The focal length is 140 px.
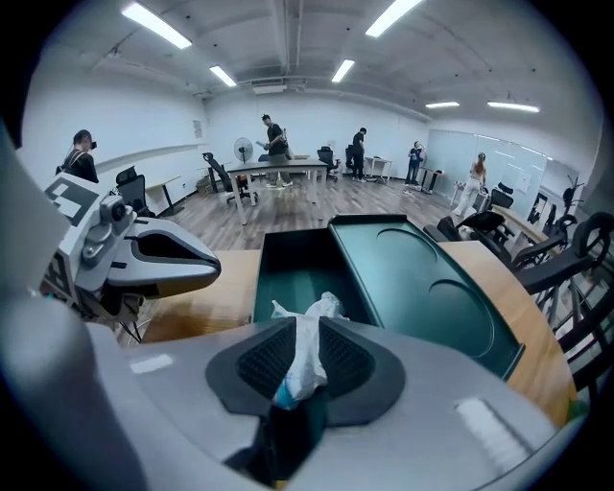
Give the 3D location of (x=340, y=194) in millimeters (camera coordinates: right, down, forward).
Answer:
(761, -1195, 3140)

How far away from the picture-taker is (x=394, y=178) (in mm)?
4968

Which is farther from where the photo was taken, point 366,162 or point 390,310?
point 366,162

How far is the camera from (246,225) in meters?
2.005

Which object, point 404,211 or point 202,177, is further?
point 202,177

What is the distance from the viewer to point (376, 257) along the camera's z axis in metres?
0.155

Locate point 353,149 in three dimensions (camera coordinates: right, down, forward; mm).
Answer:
(1487, -3097, 3977)

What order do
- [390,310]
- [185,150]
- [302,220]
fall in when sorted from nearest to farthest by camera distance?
[390,310] < [302,220] < [185,150]

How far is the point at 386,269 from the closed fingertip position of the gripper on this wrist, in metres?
0.100

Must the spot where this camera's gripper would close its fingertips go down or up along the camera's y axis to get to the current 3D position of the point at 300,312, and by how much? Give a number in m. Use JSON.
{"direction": "down", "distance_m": 0.034}

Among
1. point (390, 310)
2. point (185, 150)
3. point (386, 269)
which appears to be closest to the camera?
point (390, 310)

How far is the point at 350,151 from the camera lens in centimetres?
430.4

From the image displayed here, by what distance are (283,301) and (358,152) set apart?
16.549 feet

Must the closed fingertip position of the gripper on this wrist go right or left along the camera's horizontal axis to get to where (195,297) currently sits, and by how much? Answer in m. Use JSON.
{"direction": "left", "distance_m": 0.169}

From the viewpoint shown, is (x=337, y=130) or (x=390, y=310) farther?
(x=337, y=130)

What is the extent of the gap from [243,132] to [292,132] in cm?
167.5

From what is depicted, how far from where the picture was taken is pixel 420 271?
0.134 meters

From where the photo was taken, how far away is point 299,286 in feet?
0.707

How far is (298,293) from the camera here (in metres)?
0.205

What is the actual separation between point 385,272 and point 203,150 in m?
6.092

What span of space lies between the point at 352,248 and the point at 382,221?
89 mm

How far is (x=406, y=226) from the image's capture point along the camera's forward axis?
20.6 cm

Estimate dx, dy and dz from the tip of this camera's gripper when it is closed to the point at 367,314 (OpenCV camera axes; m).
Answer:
(0.058, 0.002, 0.002)

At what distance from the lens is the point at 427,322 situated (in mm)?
91

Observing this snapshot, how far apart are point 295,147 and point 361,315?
5.476 meters

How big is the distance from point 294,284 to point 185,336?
175 millimetres

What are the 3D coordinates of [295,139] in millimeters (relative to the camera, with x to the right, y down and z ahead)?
(-384, -3594, 4209)
